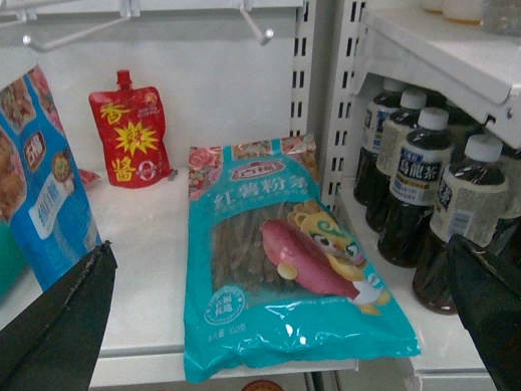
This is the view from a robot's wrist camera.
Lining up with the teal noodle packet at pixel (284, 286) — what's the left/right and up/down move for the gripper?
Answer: The move is 34 mm right and 221 mm down.
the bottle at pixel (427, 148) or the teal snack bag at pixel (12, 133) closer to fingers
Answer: The teal snack bag sits closer.
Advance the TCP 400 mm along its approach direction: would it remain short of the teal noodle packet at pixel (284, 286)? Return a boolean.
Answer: false
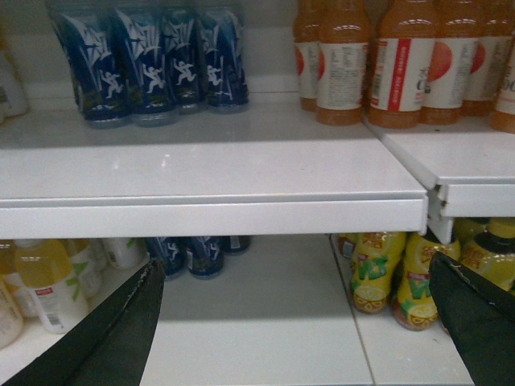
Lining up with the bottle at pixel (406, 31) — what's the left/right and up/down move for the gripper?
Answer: The move is 155 mm right and 49 mm up.
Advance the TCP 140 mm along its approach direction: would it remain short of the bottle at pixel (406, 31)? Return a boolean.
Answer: true
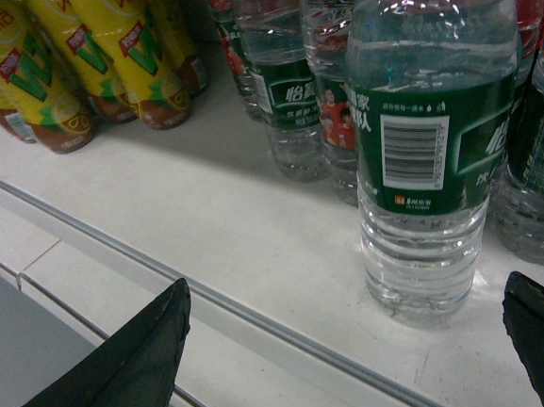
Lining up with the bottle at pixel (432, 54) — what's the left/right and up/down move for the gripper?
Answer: The move is 28 mm right and 52 mm up.
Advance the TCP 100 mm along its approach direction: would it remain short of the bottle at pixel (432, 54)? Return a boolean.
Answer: false
